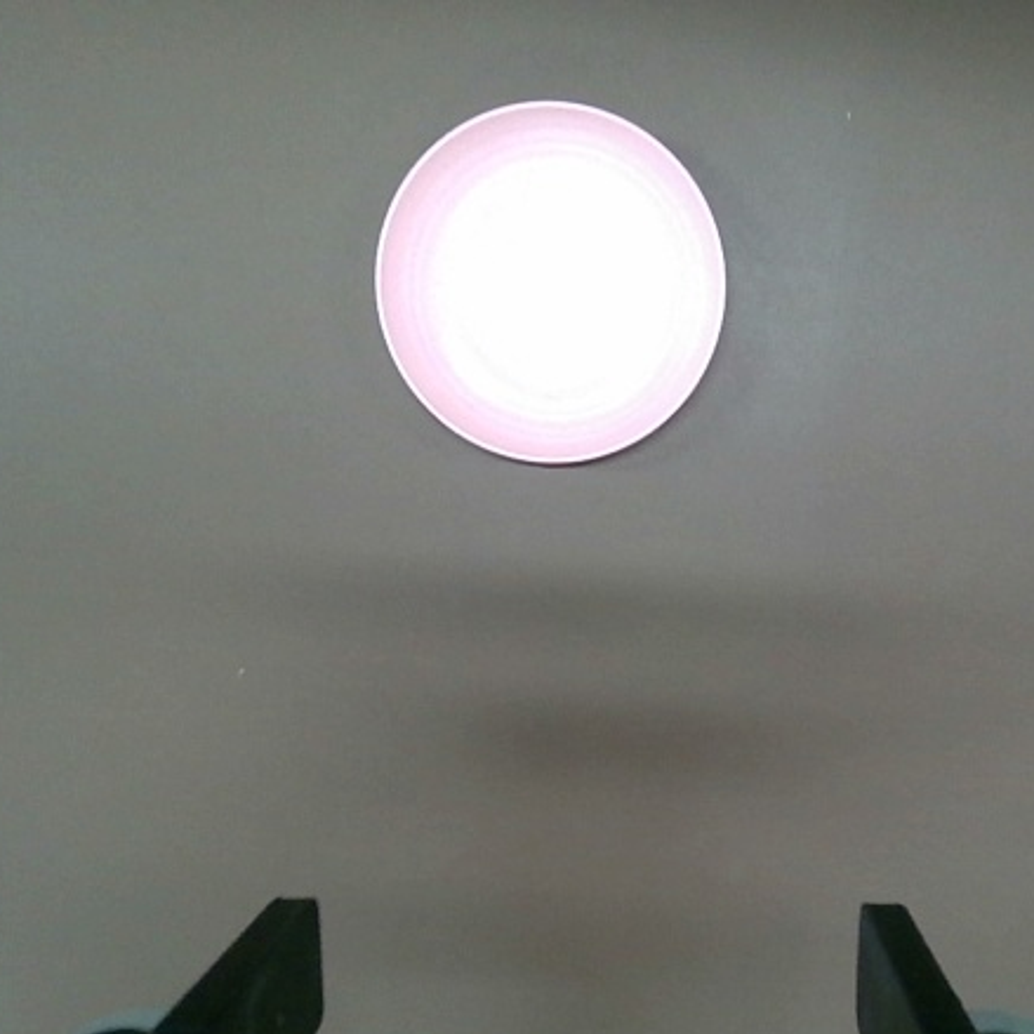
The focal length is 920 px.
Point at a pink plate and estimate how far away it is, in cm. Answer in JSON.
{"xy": [552, 269], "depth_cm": 52.6}
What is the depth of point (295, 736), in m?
0.579
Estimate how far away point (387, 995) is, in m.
0.609
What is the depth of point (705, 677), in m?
0.576
